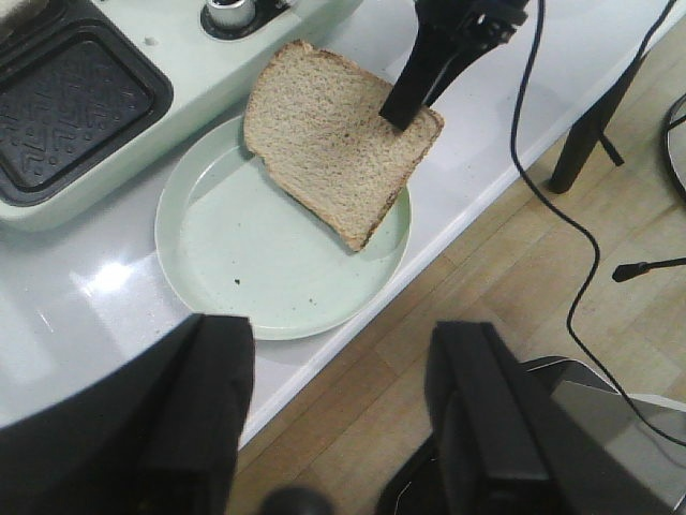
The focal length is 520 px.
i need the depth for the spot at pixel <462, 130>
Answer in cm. 42.2 cm
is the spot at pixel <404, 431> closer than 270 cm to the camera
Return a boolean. True
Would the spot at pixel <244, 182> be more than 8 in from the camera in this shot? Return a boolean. True
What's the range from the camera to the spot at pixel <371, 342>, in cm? 114.6 cm
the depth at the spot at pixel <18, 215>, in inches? 13.5 in
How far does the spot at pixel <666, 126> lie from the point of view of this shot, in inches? 50.0 in
